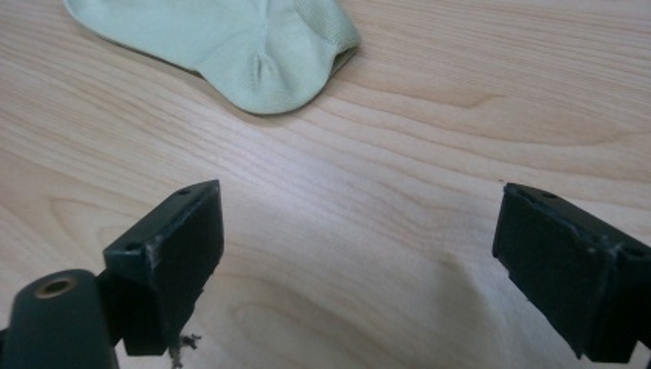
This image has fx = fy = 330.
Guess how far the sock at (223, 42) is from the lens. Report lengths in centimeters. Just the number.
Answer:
17.2
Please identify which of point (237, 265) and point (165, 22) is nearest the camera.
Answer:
point (237, 265)
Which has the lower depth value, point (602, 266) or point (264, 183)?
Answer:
point (602, 266)
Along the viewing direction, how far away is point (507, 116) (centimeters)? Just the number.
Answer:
14.5
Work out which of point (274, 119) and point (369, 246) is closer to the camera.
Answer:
point (369, 246)
